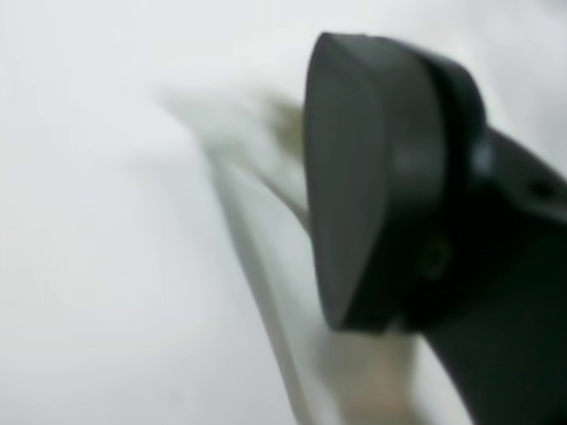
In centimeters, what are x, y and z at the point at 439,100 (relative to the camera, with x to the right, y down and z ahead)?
(1.8, -1.4, 8.7)

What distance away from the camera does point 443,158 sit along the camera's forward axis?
0.280 feet

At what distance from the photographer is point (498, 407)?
0.087m

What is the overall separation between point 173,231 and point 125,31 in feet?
0.306

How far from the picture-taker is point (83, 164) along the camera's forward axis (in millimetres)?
281

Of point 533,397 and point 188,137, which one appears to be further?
point 188,137

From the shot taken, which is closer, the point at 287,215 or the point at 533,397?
the point at 533,397

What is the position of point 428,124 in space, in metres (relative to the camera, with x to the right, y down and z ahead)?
(0.017, -0.011, 0.085)

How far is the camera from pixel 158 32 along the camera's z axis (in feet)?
0.986

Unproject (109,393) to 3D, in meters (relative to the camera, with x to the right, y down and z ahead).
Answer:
(-0.066, 0.068, 0.264)

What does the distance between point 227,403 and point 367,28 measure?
17.3 cm

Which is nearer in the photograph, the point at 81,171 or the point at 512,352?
the point at 512,352

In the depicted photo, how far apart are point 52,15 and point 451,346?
255mm

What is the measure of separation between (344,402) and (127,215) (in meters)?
0.109

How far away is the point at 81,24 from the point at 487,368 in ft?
0.838

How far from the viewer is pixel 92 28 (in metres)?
0.295

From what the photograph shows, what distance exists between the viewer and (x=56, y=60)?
0.288 meters

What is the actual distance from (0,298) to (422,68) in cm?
22.0

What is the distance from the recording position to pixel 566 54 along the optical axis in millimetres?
336

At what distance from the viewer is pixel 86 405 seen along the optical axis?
0.261 m

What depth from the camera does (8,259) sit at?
0.266 metres
